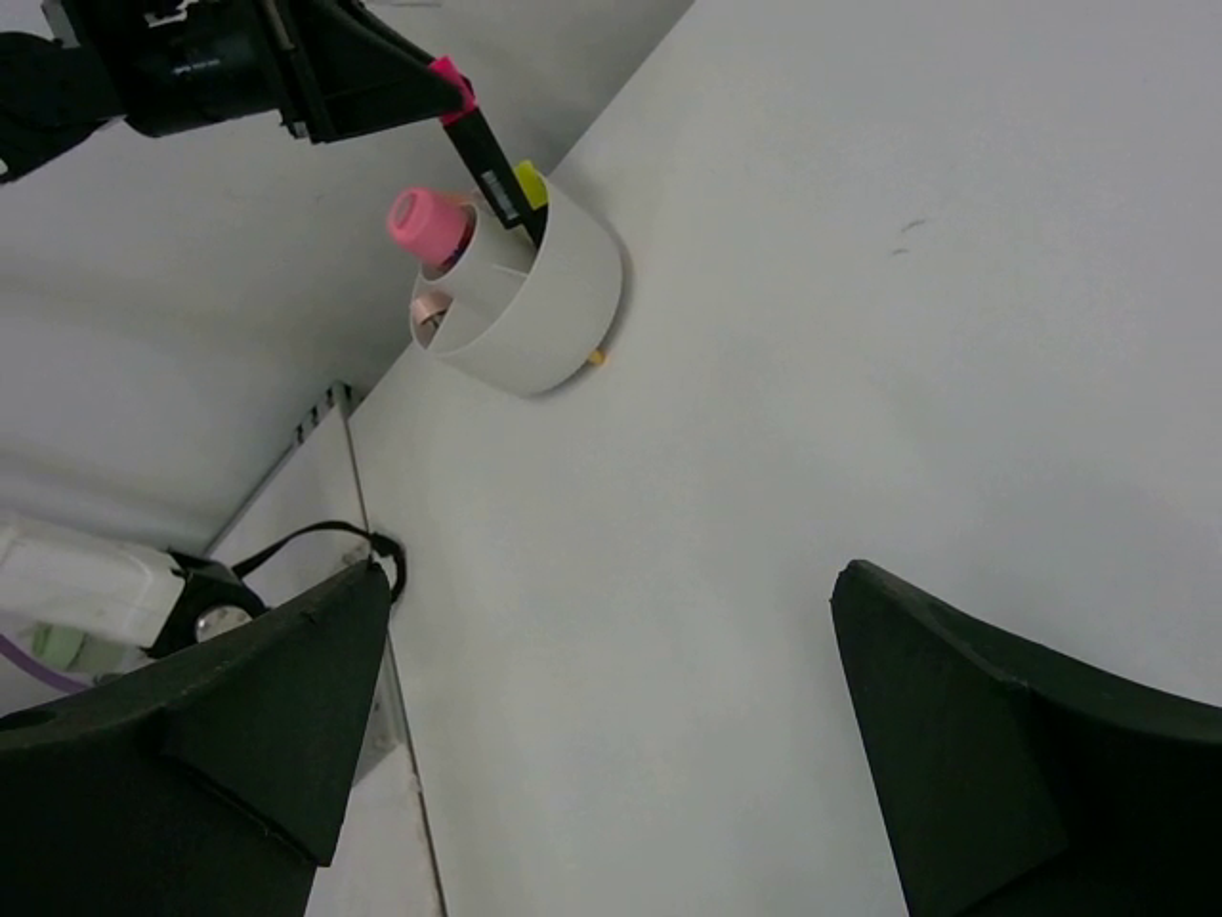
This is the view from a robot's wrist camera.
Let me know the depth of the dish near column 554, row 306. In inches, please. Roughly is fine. 19 inches
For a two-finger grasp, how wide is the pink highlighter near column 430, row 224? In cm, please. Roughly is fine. 5 centimetres
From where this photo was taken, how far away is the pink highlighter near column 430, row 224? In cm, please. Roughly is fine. 48 centimetres
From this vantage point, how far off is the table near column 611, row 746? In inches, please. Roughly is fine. 17 inches
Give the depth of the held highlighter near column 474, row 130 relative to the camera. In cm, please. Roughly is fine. 46 centimetres
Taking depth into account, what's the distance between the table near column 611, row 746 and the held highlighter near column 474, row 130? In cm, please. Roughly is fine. 38 centimetres
